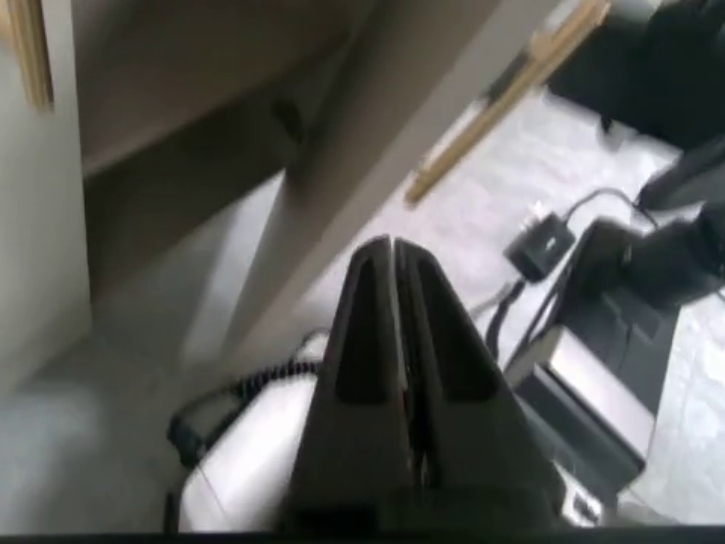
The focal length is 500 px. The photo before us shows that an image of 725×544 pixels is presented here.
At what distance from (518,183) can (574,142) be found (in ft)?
1.139

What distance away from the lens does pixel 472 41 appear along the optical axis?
18.3 centimetres

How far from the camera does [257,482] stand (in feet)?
1.536

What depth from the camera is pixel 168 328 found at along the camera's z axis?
0.744 metres

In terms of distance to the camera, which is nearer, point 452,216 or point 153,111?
point 153,111

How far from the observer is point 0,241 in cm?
32.9

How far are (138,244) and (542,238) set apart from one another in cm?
80.2

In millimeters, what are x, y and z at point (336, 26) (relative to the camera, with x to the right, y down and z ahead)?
(-30, -277, 556)

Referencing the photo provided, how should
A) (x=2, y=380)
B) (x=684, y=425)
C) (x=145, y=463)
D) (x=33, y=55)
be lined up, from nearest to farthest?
(x=33, y=55) < (x=2, y=380) < (x=145, y=463) < (x=684, y=425)

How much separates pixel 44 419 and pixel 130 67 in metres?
0.473

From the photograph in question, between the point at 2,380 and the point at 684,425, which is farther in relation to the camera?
the point at 684,425

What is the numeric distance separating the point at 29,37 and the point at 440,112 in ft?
0.570

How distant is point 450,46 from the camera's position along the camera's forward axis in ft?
0.683

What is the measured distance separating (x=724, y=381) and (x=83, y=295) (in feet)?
4.673

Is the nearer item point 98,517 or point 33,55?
point 33,55

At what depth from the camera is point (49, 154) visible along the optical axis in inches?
11.91

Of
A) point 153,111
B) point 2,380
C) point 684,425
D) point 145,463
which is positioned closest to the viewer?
point 153,111

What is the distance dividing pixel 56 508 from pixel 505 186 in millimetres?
1142

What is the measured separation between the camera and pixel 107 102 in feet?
1.270

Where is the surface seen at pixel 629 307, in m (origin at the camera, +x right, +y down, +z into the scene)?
(0.276, 0.037, 0.509)

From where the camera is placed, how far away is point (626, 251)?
1.780ft

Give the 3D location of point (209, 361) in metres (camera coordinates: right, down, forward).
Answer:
(-0.239, 0.140, 0.761)

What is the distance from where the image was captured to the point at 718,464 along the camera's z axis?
43.65 inches
